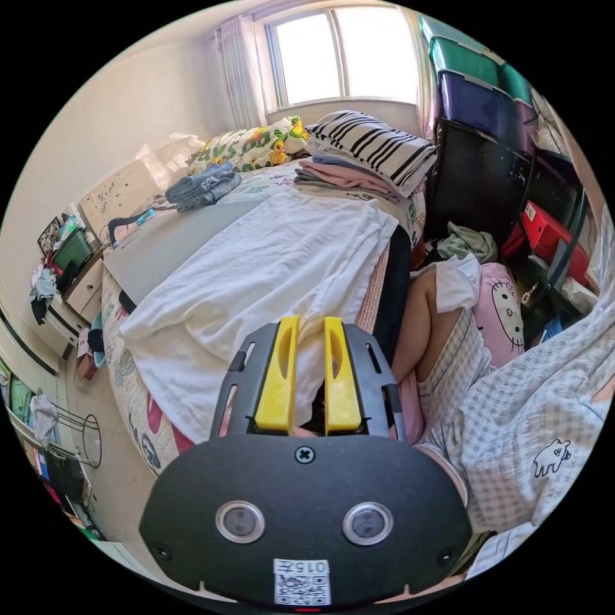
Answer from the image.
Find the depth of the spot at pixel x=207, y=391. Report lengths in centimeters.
I'd say 18.9 cm.
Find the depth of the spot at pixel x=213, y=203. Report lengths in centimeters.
I'd say 74.6 cm.
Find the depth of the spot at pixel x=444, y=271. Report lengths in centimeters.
I'd say 50.4 cm.
